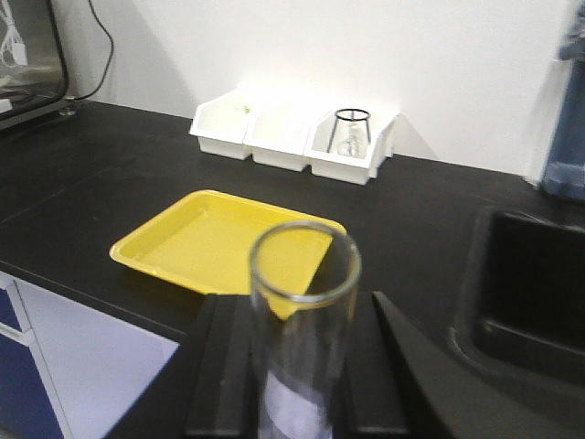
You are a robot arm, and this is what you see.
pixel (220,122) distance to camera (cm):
122
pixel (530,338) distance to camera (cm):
94
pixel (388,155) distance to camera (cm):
114
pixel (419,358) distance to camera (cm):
9
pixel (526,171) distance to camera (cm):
105
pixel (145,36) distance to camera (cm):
136
